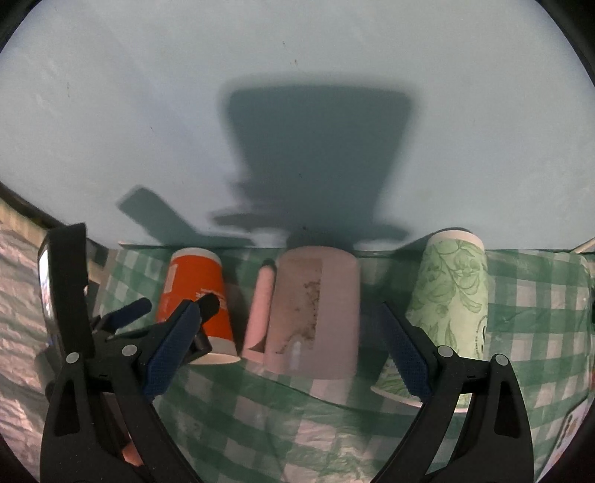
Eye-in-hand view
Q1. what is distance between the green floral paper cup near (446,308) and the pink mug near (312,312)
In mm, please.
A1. 89 millimetres

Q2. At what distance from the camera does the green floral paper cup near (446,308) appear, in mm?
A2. 117 millimetres

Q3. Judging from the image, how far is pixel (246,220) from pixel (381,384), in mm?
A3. 167 millimetres

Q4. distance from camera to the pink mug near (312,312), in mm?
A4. 142 millimetres

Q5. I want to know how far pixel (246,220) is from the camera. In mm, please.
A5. 196 millimetres

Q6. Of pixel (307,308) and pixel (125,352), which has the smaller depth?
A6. pixel (125,352)

